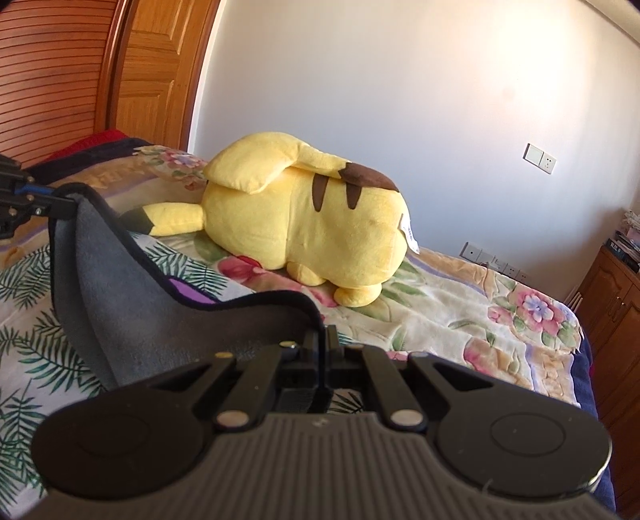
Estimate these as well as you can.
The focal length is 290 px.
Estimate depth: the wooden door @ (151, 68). Somewhere near 1.09m.
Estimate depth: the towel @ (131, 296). Somewhere near 0.16m.
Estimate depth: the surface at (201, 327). Somewhere near 0.17m.
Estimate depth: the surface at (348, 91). Somewhere near 1.27m.
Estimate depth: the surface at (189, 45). Somewhere near 1.21m.
